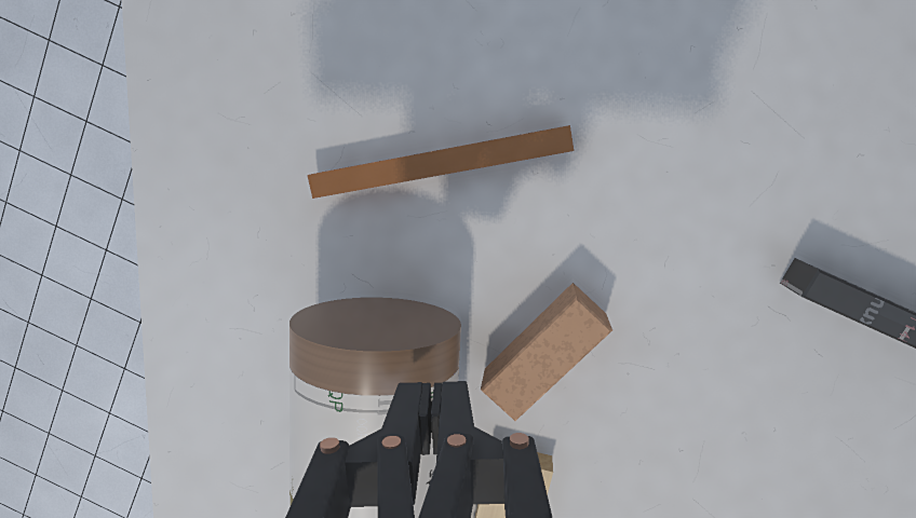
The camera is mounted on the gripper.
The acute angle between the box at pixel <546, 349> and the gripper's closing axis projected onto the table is 45 deg.
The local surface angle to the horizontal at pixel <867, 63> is 0 deg.
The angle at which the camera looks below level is 76 deg.
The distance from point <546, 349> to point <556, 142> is 75 mm.
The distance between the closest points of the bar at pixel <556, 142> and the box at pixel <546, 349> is 51 mm.
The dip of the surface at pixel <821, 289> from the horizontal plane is 0 deg.
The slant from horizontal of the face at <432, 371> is 52 deg.
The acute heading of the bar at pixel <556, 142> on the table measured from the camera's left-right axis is 11 deg.
